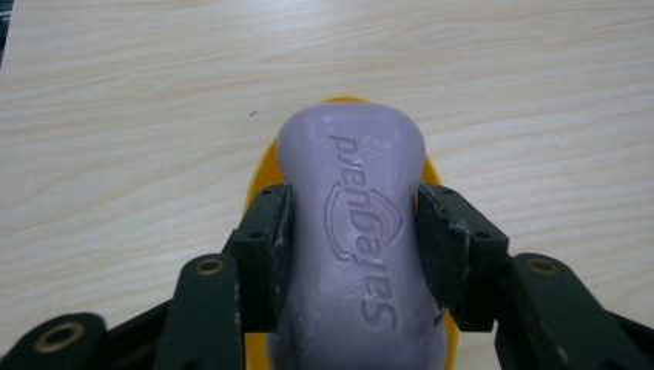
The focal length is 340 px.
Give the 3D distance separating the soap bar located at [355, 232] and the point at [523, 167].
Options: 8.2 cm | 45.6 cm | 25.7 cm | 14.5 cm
14.5 cm
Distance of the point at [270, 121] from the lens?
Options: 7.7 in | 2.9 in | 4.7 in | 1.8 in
7.7 in
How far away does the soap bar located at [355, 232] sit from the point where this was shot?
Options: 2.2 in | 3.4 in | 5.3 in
3.4 in
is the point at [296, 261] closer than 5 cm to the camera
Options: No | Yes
No
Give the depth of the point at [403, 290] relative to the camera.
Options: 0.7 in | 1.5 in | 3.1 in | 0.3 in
3.1 in
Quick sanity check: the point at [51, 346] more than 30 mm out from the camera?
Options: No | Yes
Yes
